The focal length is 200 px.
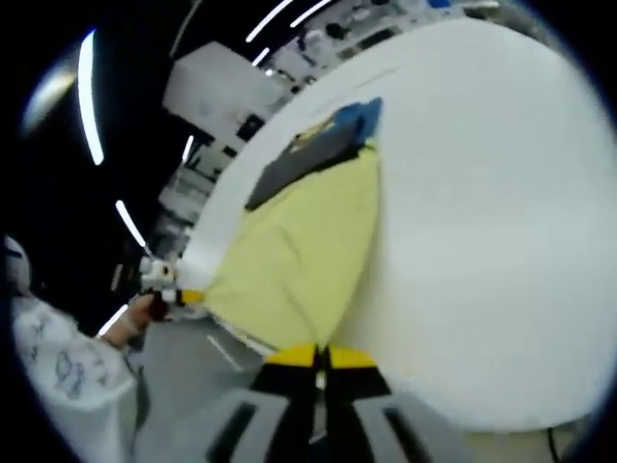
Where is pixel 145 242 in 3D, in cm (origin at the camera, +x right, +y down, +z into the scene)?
(-450.5, -15.6, 386.0)

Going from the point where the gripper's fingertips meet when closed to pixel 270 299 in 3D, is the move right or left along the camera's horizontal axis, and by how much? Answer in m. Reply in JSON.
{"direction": "left", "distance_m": 0.064}

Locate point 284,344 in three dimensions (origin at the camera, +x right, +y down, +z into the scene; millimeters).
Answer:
(-30, 89, 170)

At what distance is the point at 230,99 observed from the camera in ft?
6.748

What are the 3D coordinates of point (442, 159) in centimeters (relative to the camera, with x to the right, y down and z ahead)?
(11.5, -8.2, 14.7)

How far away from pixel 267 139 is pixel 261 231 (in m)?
0.693

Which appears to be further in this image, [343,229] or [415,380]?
[343,229]

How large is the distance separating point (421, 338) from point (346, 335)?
61 millimetres

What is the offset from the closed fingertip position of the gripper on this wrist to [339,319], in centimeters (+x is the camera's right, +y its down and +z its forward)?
(0.6, -0.1, 2.1)

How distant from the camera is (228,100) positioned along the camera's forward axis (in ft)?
6.765

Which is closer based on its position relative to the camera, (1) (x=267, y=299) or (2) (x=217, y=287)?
(1) (x=267, y=299)

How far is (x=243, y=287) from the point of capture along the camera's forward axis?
282mm

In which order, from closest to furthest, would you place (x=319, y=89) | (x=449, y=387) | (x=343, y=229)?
(x=449, y=387)
(x=343, y=229)
(x=319, y=89)

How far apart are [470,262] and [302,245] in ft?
0.530

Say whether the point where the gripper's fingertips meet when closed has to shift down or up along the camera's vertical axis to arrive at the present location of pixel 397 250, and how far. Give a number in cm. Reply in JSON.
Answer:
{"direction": "up", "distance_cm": 5.4}

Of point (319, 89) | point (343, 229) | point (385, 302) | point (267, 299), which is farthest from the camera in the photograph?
point (319, 89)

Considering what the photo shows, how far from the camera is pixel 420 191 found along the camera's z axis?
154 mm

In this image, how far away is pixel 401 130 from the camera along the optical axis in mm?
203

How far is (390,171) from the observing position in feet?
0.621

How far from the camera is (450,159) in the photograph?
0.140 metres

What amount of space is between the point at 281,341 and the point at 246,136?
113.69 inches

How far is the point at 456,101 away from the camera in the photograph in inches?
5.98

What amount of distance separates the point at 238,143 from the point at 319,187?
3148mm

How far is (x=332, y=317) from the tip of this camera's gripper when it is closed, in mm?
22

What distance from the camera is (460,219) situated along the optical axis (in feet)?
0.393

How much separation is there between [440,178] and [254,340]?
0.854ft

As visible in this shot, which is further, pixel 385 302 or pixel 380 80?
pixel 380 80
